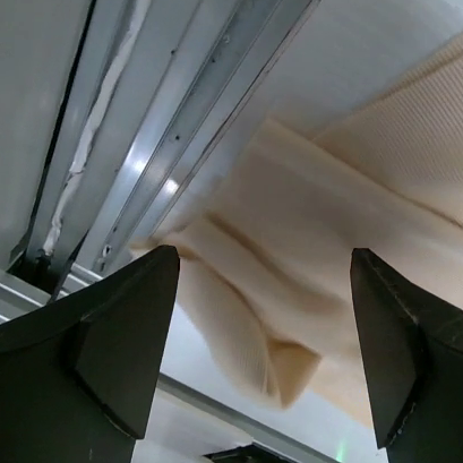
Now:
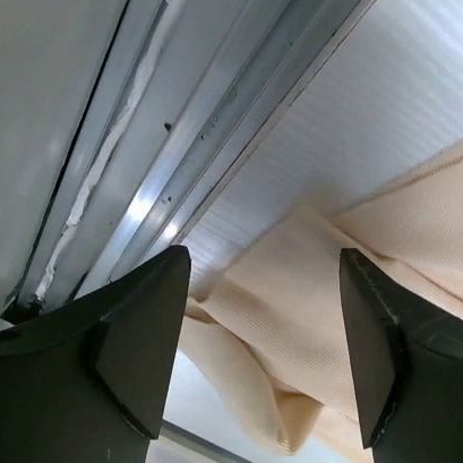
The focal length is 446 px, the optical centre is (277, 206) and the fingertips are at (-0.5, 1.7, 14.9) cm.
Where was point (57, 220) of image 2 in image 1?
[60, 167]
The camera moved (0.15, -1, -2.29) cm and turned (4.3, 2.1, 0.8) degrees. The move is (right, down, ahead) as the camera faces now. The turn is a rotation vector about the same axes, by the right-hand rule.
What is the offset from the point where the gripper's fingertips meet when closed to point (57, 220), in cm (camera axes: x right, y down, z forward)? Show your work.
Same point in image 1: (60, 167)
Lens distortion: small
With the camera's turn undone = (60, 167) rotated by (-4.3, -2.1, -0.8) degrees = (40, 203)
Shift in x = 40 − 57 = -17 px
Pixels from centre = 40 − 277 = -237 px
Depth = (focal length × move right − pixels from centre × move ahead) ÷ shift = (446 × 0.15 − (-237) × (-2.29)) ÷ (-17) = (66.9 − 542.73) ÷ (-17) = -475.83 ÷ (-17) = 28.0 cm
Right of the camera ≈ -14.0 cm
Down from the camera ≈ 0.8 cm
From the fingertips = (right, down, depth) − fingertips = (-14.0, 0.8, 28.0) − (-0.5, 1.7, 14.9) = (-13.5, -0.9, 13.1) cm
Between the fingers? no
